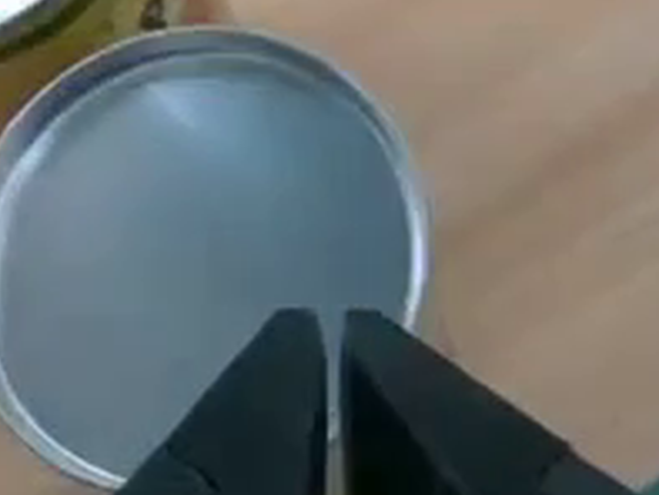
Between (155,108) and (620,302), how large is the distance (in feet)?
0.412

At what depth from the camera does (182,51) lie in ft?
0.494

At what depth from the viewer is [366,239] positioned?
14.1 centimetres

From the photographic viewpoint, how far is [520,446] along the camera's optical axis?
0.078 m

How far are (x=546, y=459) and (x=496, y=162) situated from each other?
0.179m

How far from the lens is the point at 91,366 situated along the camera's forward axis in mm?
142

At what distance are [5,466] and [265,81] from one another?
0.139 m

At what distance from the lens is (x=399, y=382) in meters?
0.088

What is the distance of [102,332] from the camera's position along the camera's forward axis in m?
0.144

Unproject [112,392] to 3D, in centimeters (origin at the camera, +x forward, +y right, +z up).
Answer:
(14.1, -2.9, -1.9)

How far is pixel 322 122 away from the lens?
146mm

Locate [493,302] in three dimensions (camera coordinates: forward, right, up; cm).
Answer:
(24.1, 3.5, -1.2)

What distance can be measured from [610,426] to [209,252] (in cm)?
11.8

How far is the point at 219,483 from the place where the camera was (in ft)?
0.229

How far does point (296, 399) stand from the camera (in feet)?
0.278

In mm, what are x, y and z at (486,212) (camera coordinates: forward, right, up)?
(247, 34, 8)
